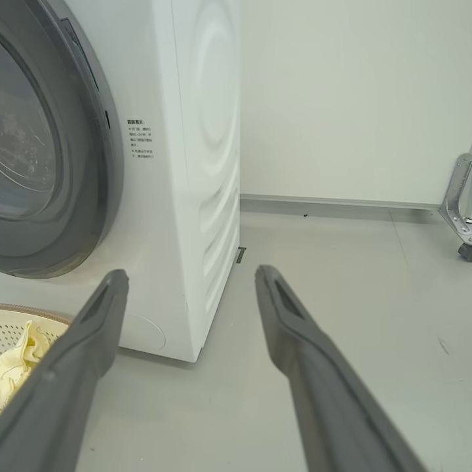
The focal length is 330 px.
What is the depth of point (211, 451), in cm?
50.8
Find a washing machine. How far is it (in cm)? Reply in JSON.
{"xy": [46, 109], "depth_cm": 39.9}
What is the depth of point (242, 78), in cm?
91.6
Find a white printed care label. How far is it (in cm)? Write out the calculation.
Position in the image: (139, 132)
Edge pixels: (139, 119), (141, 158)
Apparent size = sqrt((141 - 139)**2 + (158 - 119)**2) = 39 px
Real size ~ 4.6 cm
Depth = focal length * real size / apparent size = 330 * 4.6 / 39 = 38.9 cm
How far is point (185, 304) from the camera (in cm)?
53.5
